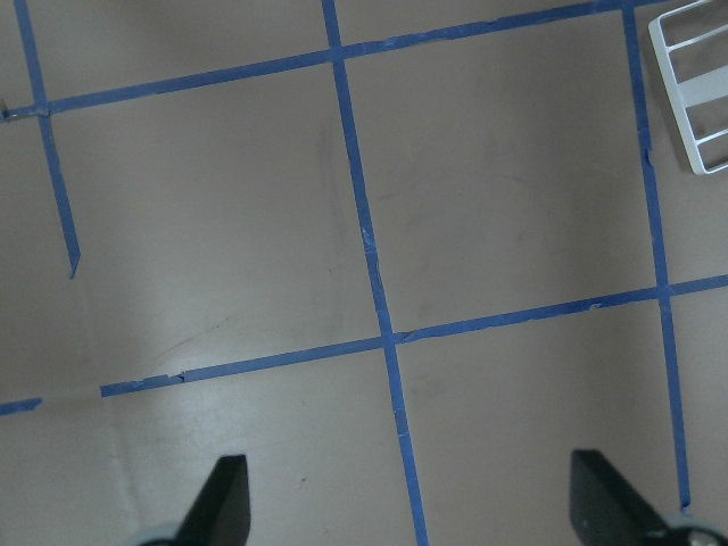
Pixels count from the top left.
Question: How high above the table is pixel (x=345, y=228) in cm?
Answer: 0.0 centimeters.

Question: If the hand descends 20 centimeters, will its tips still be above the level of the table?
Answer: Yes.

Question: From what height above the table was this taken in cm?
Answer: 44.1 centimeters.

